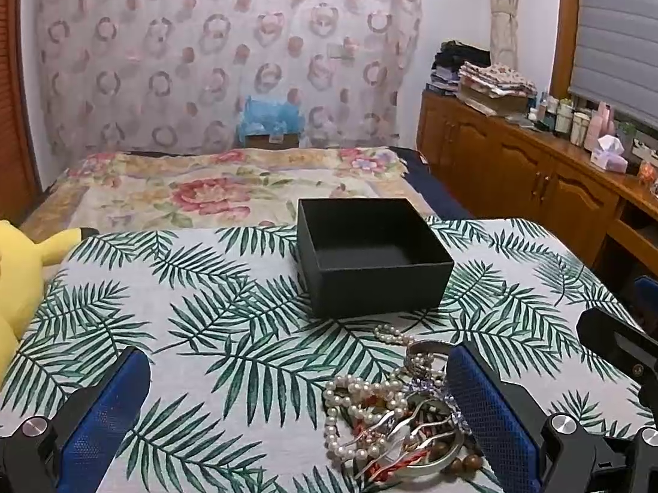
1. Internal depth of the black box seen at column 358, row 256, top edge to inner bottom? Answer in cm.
About 5 centimetres
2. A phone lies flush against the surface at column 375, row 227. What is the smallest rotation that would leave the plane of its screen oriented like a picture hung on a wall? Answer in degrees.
About 14°
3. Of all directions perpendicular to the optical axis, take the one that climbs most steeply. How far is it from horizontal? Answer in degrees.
About 56°
